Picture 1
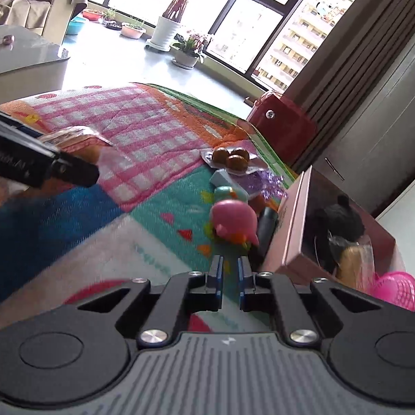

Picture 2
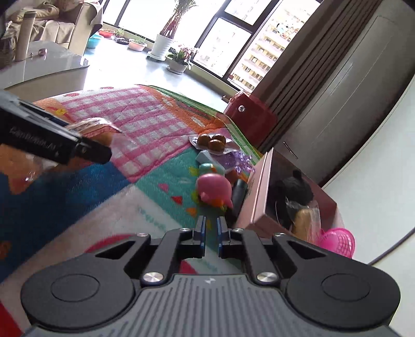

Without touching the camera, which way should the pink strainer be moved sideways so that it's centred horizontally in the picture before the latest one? Left
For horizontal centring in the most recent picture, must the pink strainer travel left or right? Left
